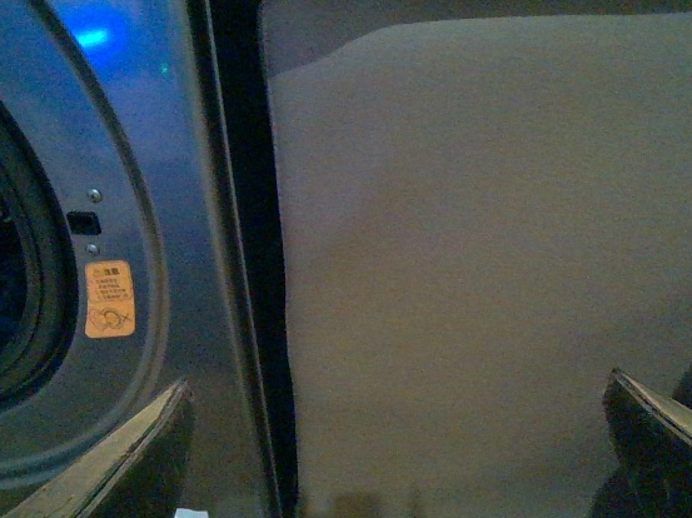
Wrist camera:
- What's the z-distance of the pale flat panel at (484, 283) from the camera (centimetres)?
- Its depth is about 31.1 cm.
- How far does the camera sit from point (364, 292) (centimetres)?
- Close to 32.4 cm.
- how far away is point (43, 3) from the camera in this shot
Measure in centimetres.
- Maybe 24.4 cm.
